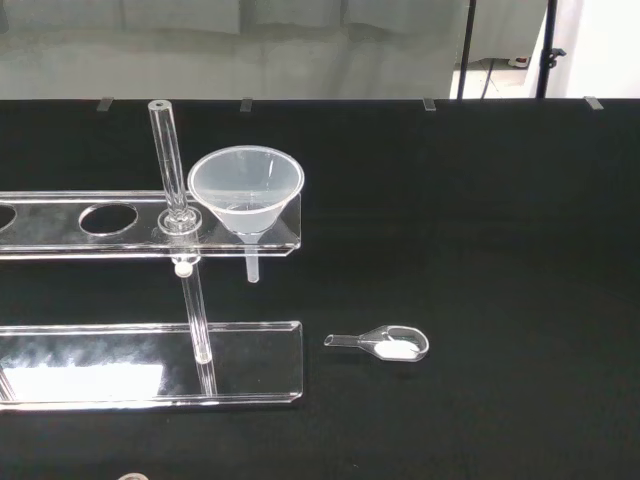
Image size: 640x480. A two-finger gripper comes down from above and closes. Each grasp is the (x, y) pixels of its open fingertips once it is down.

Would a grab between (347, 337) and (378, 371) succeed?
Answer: No

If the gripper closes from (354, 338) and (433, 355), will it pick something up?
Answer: Yes

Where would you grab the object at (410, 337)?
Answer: [[354, 334], [435, 350]]

